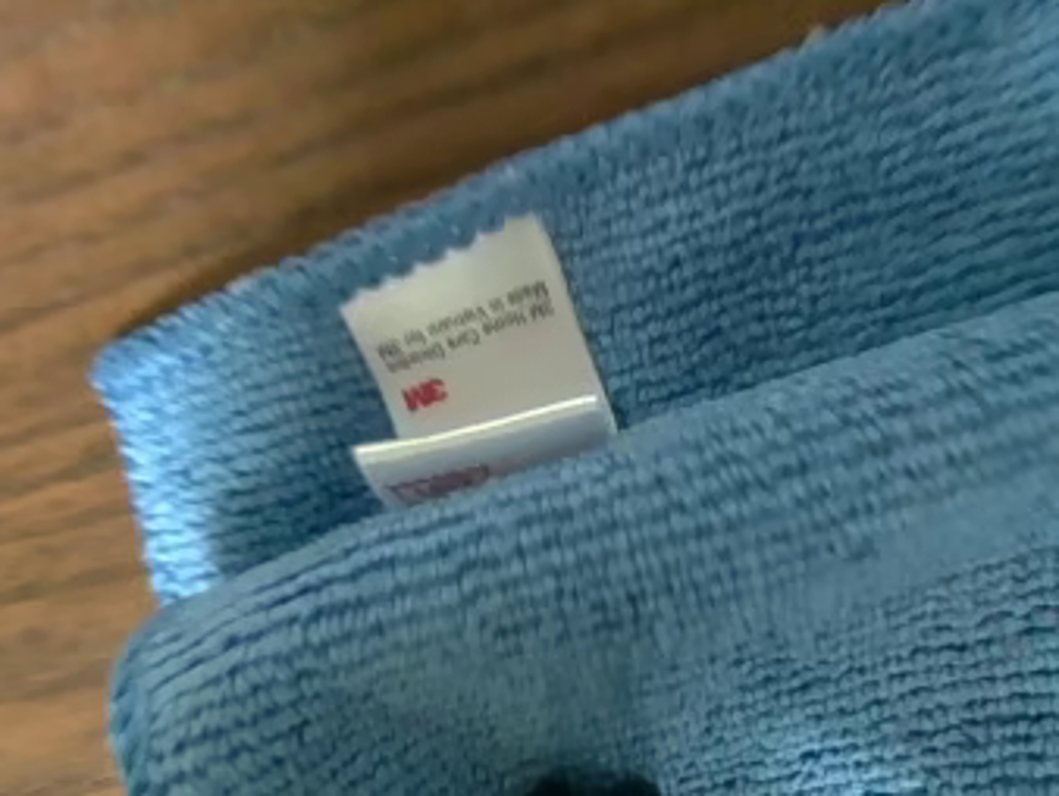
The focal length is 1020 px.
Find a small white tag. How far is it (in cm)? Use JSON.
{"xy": [465, 330], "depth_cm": 9.4}
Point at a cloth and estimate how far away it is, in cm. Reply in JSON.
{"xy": [1041, 584], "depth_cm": 8.5}
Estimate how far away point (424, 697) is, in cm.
8.3
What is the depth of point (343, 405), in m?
0.097
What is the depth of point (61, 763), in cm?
11.8
